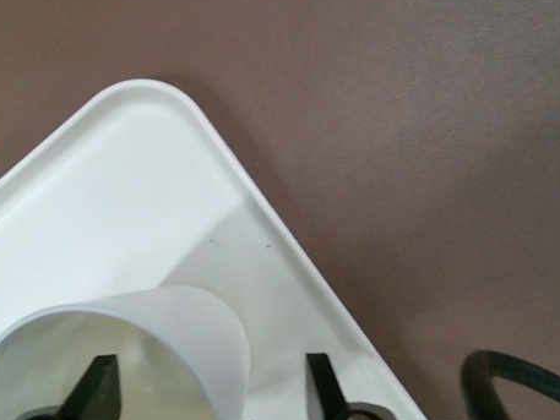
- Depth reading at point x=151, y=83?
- 19.4 cm
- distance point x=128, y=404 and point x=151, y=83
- 13.3 cm
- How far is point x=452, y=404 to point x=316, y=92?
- 13.7 cm
